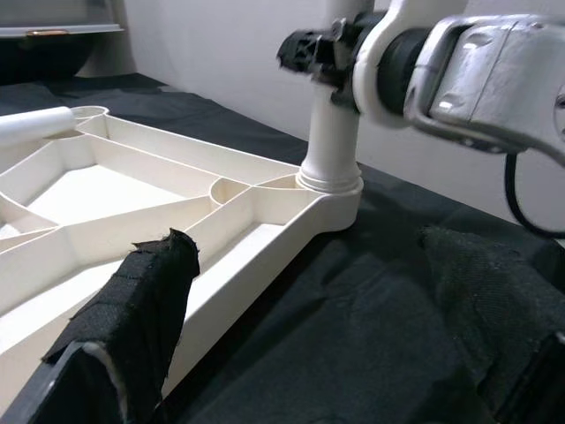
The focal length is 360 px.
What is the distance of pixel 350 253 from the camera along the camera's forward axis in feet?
0.935

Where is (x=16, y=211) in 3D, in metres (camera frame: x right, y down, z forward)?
(-0.210, -0.001, 0.280)

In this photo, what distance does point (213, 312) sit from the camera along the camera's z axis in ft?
0.648

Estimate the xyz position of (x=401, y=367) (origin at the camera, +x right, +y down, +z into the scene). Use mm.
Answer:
(65, 86, 196)

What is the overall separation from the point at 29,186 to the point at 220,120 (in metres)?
0.324

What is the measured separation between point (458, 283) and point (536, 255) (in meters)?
0.278

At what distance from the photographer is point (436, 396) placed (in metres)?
0.182

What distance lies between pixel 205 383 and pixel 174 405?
0.057 ft

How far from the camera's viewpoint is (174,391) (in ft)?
0.599

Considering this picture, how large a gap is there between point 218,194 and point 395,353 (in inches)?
7.54

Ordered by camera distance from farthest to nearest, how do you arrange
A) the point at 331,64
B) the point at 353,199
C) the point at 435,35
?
the point at 353,199 > the point at 331,64 > the point at 435,35

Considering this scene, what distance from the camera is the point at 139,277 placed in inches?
2.81

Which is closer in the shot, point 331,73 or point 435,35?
point 435,35

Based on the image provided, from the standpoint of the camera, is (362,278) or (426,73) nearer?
(426,73)

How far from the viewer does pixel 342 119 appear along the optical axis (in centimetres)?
28.1

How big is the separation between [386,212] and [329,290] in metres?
0.133

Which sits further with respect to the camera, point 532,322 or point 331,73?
point 331,73

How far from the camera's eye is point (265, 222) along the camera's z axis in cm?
31.7

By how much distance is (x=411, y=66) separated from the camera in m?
0.169

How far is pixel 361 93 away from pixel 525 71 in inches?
3.37

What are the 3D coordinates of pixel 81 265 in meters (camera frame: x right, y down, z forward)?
(-0.143, 0.038, 0.253)

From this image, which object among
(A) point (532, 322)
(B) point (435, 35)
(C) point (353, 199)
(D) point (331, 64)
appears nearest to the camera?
(A) point (532, 322)

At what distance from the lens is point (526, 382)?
0.063 meters
